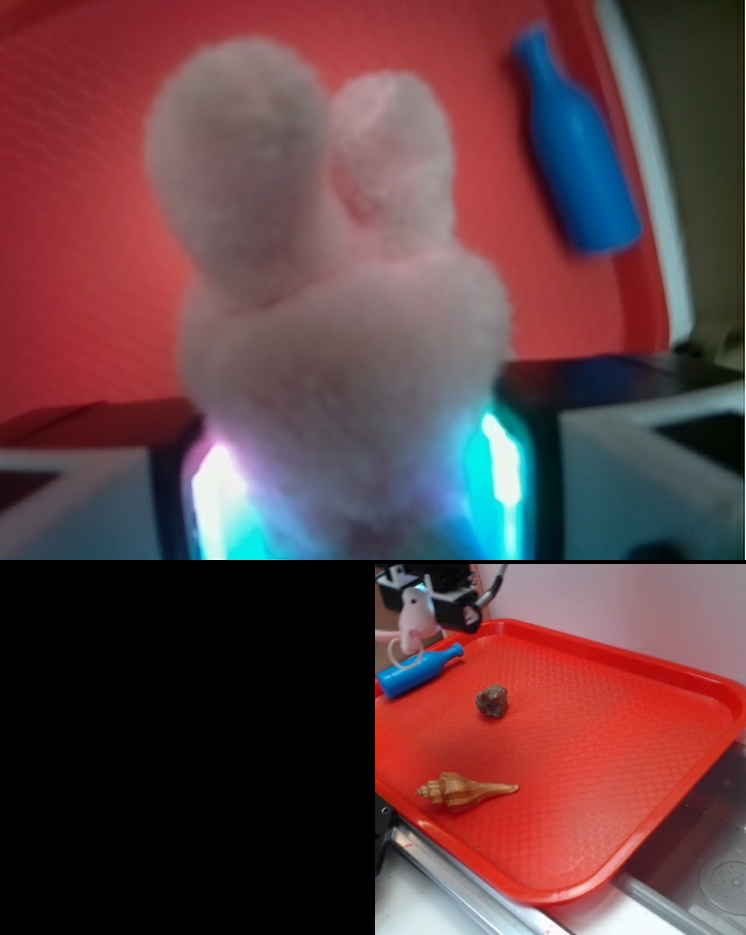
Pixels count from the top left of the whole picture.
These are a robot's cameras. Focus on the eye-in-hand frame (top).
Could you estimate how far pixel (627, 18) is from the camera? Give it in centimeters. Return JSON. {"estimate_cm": 19.9}
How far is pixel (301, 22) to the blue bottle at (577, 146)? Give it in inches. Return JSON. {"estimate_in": 5.7}
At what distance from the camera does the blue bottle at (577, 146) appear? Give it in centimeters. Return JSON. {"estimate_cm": 17.9}
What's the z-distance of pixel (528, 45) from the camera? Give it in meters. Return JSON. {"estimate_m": 0.184}
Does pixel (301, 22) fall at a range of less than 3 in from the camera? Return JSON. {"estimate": false}
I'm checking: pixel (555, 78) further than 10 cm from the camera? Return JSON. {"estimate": true}
